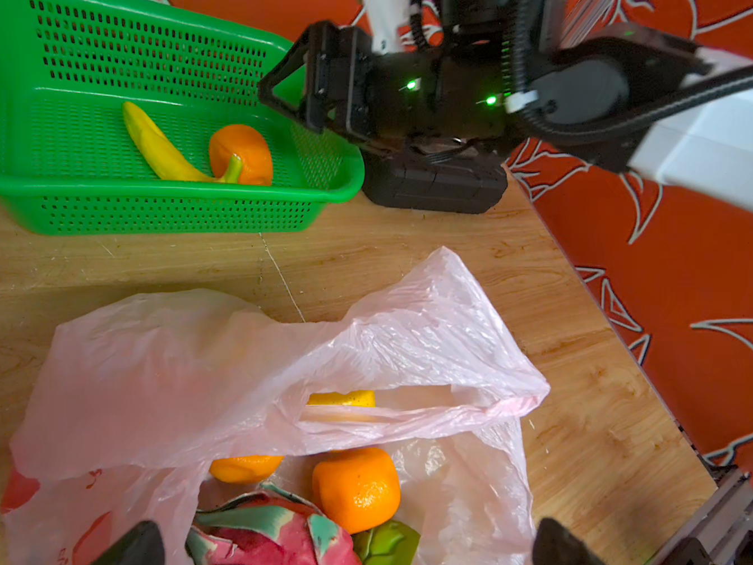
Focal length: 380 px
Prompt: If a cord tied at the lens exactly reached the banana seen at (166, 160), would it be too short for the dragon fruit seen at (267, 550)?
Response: no

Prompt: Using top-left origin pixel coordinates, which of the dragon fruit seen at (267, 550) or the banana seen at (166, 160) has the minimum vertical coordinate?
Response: the banana

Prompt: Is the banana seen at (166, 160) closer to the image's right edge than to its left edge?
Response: no

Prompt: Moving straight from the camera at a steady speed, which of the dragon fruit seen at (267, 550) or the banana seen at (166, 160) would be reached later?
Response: the banana

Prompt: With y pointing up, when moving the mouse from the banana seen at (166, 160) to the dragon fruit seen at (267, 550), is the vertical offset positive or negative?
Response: negative

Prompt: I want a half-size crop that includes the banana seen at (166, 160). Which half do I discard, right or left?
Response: right

